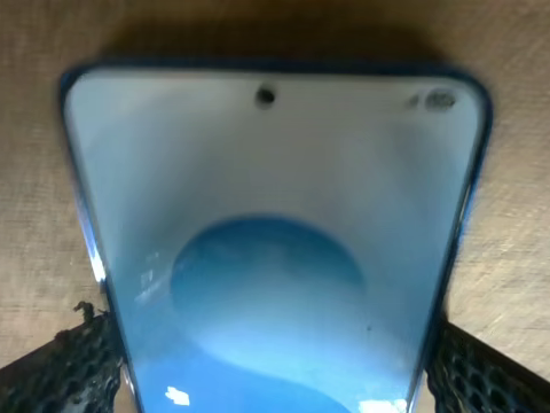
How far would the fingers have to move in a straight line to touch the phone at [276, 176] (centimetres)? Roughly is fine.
5
